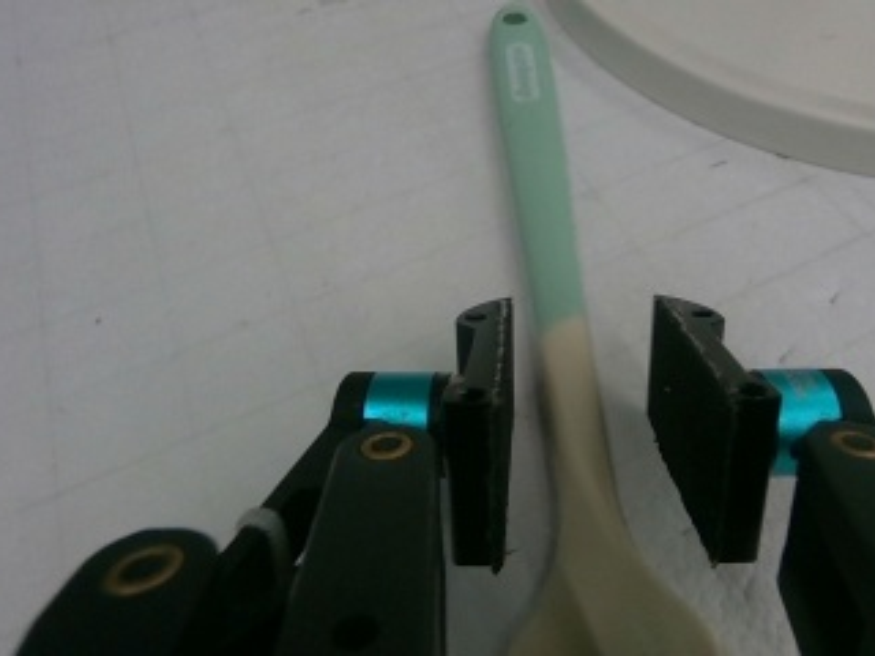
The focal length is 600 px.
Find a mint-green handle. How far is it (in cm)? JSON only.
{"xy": [520, 58], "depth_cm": 15.4}
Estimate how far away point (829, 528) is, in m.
0.056
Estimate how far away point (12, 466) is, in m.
0.106
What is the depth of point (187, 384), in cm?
11.4
